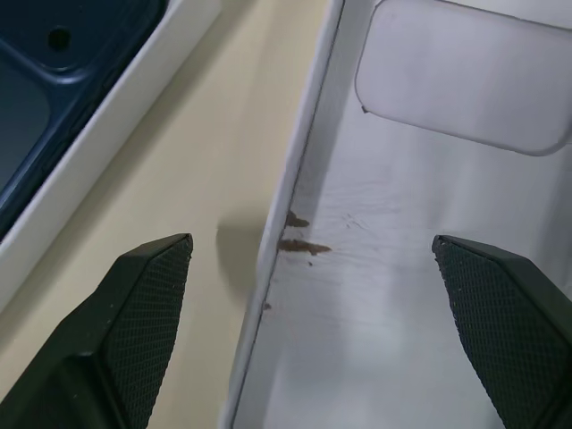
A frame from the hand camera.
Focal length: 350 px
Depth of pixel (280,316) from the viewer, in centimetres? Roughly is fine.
11 centimetres

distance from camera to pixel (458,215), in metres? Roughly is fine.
0.11 metres

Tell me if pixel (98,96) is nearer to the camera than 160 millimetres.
yes

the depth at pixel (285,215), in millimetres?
112 millimetres

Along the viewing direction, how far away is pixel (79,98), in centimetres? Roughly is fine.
10 centimetres

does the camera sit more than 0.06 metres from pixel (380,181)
yes

